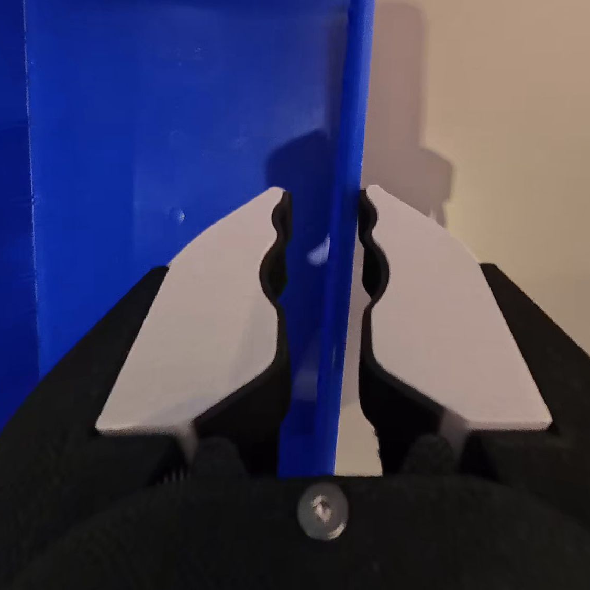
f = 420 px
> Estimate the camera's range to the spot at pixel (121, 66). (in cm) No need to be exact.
22 cm
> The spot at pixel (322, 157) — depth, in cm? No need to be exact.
22 cm
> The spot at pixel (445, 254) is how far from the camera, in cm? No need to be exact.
10 cm
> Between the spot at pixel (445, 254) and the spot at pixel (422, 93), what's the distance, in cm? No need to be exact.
15 cm
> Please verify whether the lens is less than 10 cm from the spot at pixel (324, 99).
no
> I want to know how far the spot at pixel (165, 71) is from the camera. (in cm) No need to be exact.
22 cm
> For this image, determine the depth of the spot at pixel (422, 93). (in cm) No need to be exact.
20 cm
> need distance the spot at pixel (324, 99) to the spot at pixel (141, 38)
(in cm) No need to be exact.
11 cm
